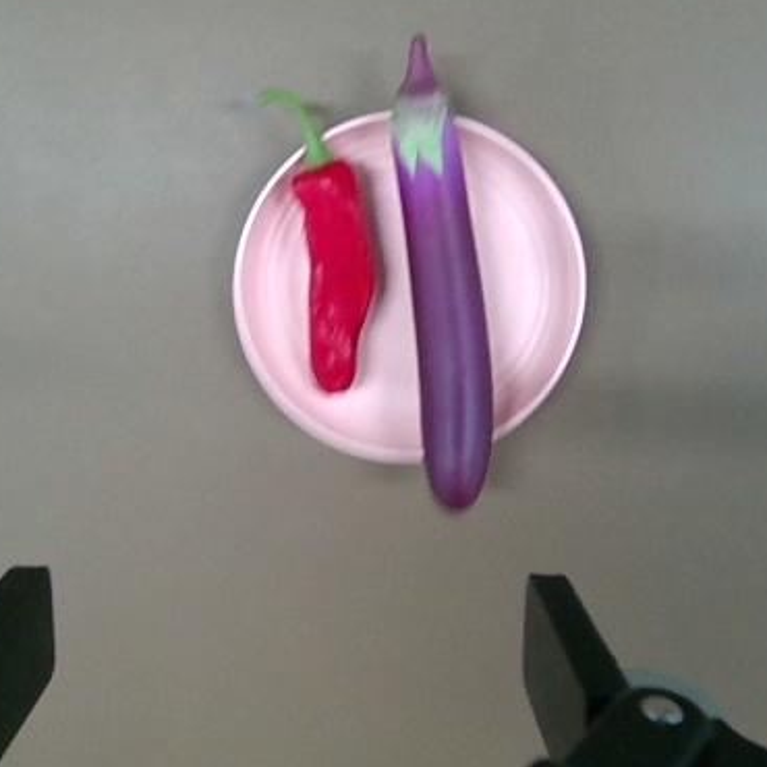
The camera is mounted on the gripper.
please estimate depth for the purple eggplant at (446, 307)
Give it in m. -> I'd estimate 0.420 meters.
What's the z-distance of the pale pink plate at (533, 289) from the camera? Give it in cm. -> The depth is 46.5 centimeters.
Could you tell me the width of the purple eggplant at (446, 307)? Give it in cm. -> roughly 3.6 centimeters
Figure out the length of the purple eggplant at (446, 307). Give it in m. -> My estimate is 0.252 meters.
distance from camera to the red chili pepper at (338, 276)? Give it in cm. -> It's about 44.3 centimeters away.
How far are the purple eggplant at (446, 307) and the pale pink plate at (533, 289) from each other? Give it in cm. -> Straight line: 7.3 centimeters.
